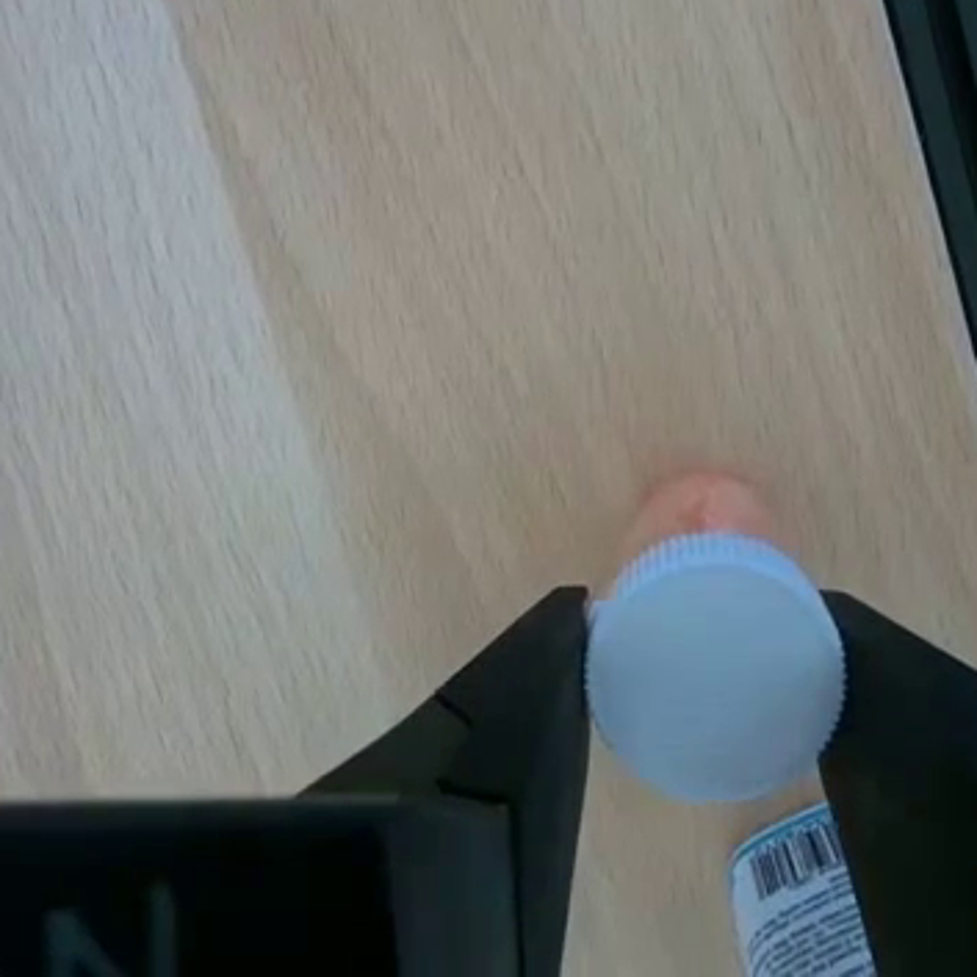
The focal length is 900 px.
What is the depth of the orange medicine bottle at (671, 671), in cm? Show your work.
Actual size ≈ 2.7 cm
Edge pixels: (593, 722), (812, 581)
Size in the image = √((812 - 593)² + (722 - 581)²) = 260 px
Distance = focal length × actual size / size in the image = 900 × 2.7 / 260 = 9.3 cm
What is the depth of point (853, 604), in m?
0.100
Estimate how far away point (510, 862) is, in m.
0.065
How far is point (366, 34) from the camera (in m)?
0.147
